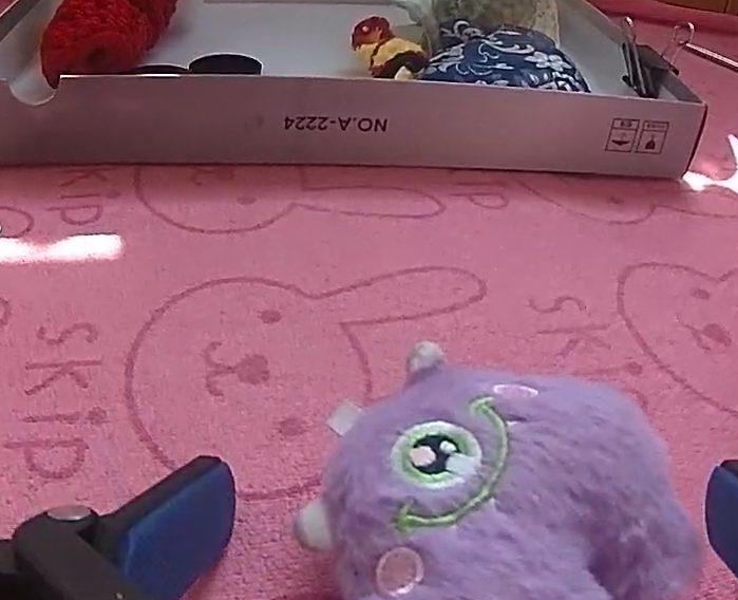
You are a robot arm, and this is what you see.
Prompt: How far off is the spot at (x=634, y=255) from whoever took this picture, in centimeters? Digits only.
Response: 26.2

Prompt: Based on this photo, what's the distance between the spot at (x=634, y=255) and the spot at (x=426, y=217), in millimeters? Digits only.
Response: 73

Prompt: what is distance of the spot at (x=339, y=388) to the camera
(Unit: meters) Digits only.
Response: 0.196

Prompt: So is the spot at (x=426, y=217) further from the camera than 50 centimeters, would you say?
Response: no

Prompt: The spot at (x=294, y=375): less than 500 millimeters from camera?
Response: yes

